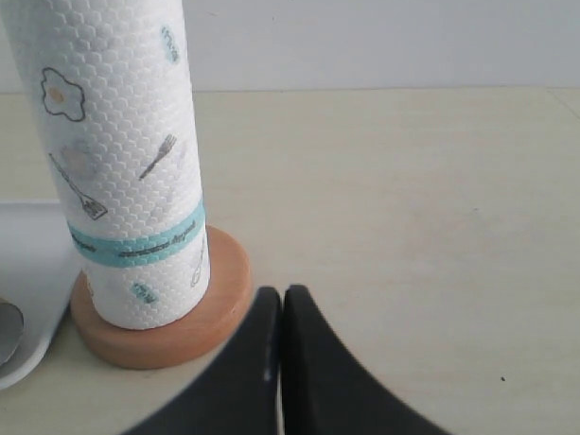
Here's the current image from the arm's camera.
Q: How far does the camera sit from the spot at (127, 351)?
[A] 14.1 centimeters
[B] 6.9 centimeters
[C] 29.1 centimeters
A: C
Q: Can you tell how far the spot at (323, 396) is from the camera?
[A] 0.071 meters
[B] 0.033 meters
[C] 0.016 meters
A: A
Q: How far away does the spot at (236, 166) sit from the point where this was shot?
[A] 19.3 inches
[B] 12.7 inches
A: A
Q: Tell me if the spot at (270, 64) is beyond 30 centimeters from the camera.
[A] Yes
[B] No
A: A
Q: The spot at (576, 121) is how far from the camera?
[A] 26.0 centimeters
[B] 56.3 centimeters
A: B
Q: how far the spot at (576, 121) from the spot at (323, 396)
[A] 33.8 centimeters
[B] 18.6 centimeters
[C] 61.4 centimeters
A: C
